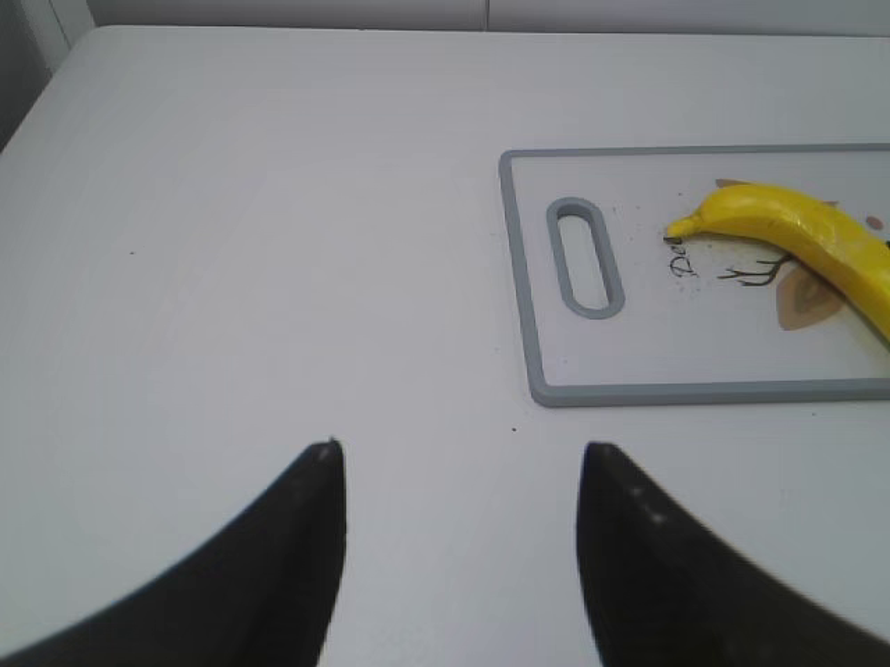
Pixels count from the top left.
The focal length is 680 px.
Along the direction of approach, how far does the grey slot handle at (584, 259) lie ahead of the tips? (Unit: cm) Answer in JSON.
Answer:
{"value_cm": 34.6}
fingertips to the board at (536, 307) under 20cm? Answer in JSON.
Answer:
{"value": false}
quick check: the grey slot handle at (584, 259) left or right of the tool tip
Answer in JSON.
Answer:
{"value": "right"}
